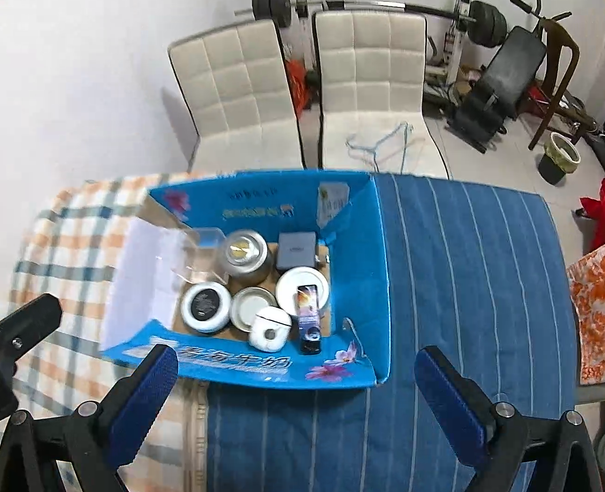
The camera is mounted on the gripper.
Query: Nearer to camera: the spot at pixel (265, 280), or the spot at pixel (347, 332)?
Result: The closer one is the spot at pixel (347, 332).
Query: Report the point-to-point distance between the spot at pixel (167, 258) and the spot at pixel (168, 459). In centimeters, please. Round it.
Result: Around 33 cm, point to point.
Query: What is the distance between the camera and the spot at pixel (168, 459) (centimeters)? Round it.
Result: Around 31 cm.
